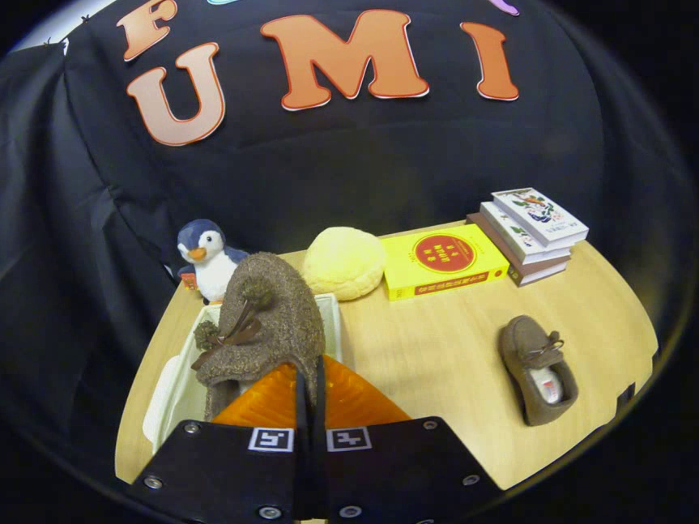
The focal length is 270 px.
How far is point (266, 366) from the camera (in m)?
0.127
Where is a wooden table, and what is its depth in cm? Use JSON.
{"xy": [434, 359], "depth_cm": 35.7}
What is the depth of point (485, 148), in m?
0.571
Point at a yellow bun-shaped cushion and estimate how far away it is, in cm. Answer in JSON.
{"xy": [343, 263], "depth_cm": 46.4}
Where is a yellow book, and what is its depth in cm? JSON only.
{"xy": [444, 261], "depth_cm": 49.6}
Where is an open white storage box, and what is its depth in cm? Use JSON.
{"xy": [174, 388], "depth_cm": 22.3}
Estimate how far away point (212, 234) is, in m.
0.499
